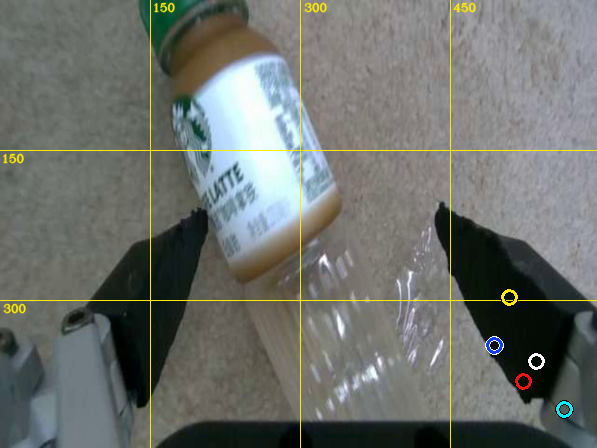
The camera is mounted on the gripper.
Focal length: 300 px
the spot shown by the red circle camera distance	9 centimetres
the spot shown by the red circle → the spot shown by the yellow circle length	2 centimetres
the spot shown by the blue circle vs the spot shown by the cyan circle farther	the spot shown by the blue circle
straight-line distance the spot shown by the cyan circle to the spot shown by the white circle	1 centimetre
